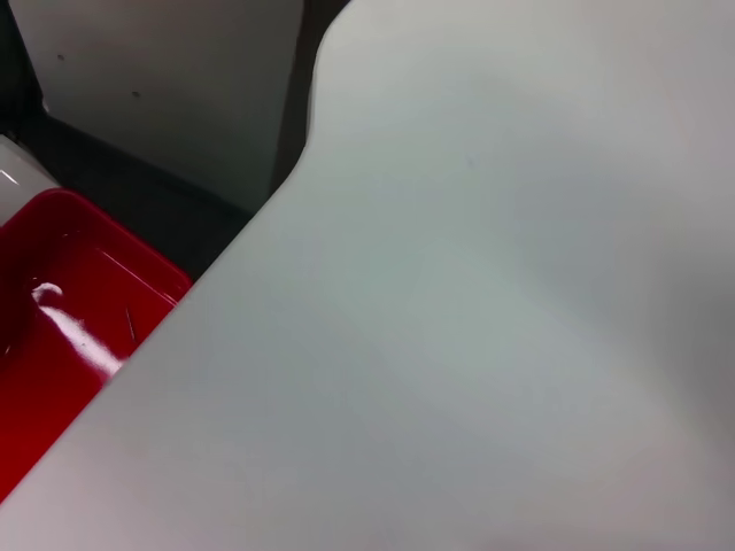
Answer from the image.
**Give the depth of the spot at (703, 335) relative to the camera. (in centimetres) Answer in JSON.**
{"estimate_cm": 23.4}

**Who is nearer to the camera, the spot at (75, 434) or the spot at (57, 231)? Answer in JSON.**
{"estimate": "spot at (75, 434)"}

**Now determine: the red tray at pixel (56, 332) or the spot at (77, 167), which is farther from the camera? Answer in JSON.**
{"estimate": "spot at (77, 167)"}

